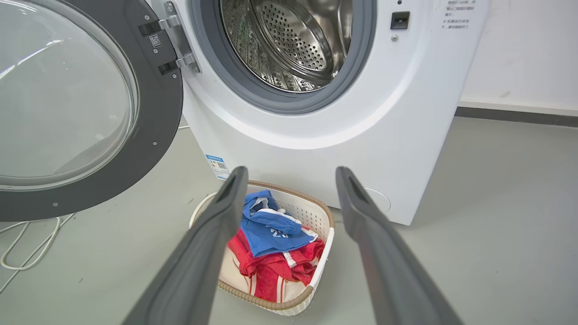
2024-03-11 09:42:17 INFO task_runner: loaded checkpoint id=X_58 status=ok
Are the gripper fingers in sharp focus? No, the dark gripper fingers look blurry compared with the things behind them.
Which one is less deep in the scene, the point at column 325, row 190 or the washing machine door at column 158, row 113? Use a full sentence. Looking at the point at column 325, row 190 and the washing machine door at column 158, row 113, the camera sits closer to the washing machine door at column 158, row 113.
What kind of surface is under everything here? A plain grey floor
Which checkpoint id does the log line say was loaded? The loaded checkpoint id is X_58.
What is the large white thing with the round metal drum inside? It is a front-loading washing machine.
